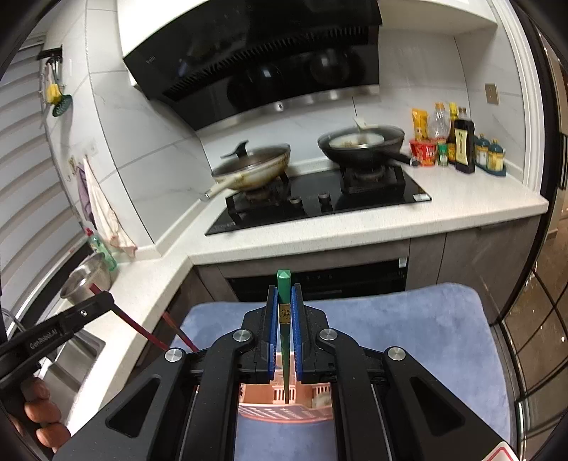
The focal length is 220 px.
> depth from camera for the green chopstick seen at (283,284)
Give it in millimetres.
Around 114 mm.
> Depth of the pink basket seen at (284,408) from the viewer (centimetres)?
Around 18.3 cm.
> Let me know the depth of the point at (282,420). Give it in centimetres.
Around 25.5 cm.
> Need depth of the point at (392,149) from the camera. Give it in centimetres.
Around 58.2 cm.
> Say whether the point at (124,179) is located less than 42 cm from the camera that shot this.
No.
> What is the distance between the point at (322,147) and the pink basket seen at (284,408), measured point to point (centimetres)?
Around 74.0 cm.
